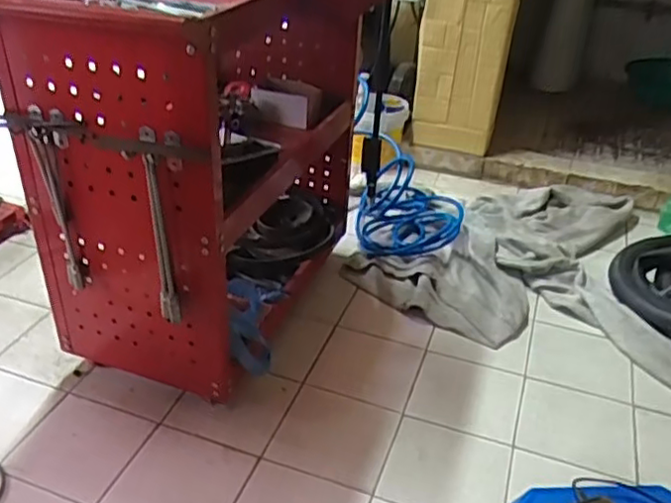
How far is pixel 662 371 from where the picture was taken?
143.5 cm

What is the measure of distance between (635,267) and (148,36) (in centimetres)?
135.3

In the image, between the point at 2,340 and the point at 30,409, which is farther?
the point at 2,340

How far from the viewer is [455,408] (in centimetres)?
127.1

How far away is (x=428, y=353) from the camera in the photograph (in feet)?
4.643

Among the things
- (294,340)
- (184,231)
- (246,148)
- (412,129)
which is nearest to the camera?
(184,231)

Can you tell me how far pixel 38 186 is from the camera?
3.420ft

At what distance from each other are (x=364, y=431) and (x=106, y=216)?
0.597 meters

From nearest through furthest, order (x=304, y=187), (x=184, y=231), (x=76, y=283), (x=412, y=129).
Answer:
(x=184, y=231), (x=76, y=283), (x=304, y=187), (x=412, y=129)

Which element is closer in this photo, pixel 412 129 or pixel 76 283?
pixel 76 283

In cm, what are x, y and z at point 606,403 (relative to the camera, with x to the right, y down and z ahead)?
(53.9, 30.6, 134.6)

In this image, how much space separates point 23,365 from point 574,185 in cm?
170.3

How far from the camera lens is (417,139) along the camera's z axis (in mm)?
2312

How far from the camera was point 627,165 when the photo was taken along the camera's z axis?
7.717 ft

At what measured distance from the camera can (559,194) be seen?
6.933ft

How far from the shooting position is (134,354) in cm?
116.3

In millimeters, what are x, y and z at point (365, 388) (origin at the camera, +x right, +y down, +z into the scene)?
(57, 270, 1284)

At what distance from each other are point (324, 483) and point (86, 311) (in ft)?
1.729

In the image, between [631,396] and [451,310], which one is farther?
[451,310]

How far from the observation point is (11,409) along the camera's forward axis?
46.92 inches

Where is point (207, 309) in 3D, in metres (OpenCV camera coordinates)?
(-0.214, 0.097, 1.073)

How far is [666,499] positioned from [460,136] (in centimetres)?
162.5

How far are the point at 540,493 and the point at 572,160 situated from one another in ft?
5.794
